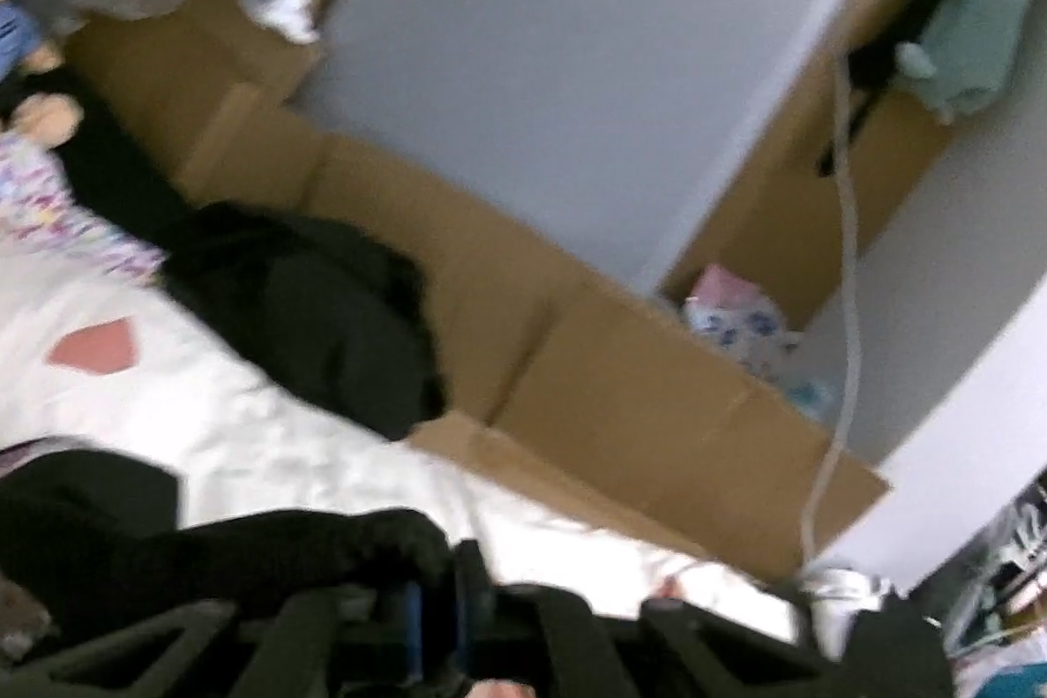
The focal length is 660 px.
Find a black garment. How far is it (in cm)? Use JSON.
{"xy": [306, 296], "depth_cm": 57.6}
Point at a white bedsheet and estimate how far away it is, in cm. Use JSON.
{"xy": [198, 412], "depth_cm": 51.5}
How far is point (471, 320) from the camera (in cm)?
68.0
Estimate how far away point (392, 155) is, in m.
0.61
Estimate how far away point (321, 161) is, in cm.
63.2
